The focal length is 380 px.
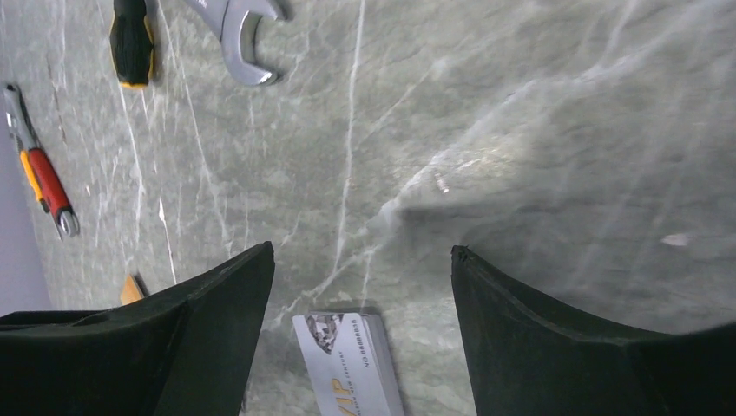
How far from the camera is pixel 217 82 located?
0.232 meters

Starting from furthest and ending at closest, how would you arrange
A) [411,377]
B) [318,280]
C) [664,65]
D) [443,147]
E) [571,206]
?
[318,280] > [411,377] > [443,147] > [571,206] > [664,65]

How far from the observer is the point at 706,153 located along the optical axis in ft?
0.333

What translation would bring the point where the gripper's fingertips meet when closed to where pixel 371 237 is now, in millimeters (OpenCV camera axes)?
(4, -4, 30)

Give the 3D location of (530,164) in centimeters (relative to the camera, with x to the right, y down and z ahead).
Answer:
(5.4, -1.5, 13.0)

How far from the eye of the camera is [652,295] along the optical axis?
0.378ft

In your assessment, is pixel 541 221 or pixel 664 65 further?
pixel 541 221

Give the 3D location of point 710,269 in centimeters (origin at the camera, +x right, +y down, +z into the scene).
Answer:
(9.5, 1.8, 10.5)

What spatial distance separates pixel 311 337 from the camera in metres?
0.207

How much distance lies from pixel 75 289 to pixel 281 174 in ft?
1.705

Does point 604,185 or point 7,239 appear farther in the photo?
point 7,239

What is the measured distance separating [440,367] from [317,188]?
104mm

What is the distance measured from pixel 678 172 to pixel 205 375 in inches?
5.45

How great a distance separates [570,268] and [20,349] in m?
0.138

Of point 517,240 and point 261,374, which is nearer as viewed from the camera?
point 517,240

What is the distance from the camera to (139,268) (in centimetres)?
36.8

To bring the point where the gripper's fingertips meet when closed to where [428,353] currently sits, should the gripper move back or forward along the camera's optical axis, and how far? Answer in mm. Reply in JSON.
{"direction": "forward", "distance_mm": 23}

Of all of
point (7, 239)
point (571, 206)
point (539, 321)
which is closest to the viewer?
point (539, 321)

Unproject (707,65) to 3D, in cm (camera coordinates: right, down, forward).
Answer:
(8.8, -3.7, 9.8)

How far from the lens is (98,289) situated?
18.29 inches

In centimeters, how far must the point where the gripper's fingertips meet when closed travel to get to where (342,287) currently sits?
5.5

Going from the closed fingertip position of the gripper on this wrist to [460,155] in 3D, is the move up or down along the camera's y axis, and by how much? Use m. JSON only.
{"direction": "up", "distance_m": 0.038}

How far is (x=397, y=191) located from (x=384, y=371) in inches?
3.51

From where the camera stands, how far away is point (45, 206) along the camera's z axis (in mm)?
492

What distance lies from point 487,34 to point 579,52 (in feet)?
0.102

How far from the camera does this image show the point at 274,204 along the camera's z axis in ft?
0.722

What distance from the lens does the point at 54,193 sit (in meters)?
0.469
